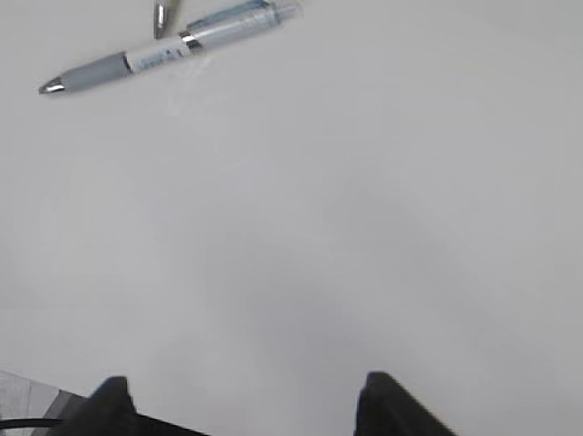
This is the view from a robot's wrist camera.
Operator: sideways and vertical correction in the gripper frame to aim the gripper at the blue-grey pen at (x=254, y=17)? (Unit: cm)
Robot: 1.1 cm right and 6.3 cm up
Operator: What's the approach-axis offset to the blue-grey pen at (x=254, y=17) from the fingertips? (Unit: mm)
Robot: 233 mm
